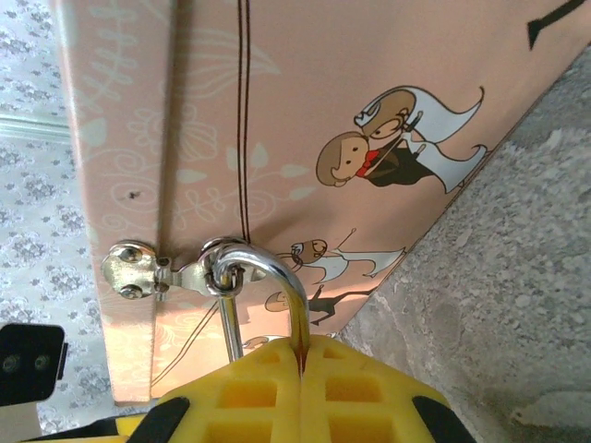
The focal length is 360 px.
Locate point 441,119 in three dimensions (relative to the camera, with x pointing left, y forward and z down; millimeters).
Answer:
(-29, 72, -20)

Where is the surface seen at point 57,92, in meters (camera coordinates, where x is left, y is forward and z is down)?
(0.421, 0.628, -0.228)

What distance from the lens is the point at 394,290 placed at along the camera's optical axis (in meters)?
0.12

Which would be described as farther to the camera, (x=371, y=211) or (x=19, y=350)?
(x=19, y=350)

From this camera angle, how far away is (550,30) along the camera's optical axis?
6.2 cm

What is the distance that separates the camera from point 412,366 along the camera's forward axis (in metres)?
0.10

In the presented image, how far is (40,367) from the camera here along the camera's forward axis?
0.21 metres

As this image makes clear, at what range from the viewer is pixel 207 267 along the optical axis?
0.279 ft

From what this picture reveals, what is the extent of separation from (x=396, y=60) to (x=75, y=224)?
0.76 metres

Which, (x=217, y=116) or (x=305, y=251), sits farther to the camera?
(x=305, y=251)

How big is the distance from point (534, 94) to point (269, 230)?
62 mm

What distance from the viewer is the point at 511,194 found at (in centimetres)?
7.8

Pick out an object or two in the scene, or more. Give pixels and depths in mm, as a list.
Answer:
- pink illustrated box (305, 102): 63 mm
- metal hasp (138, 269): 82 mm

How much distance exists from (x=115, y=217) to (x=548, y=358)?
0.289 ft

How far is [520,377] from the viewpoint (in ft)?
0.24

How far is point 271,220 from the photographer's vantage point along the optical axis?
84mm

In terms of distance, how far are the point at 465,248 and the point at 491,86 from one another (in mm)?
39

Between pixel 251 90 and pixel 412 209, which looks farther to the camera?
pixel 412 209
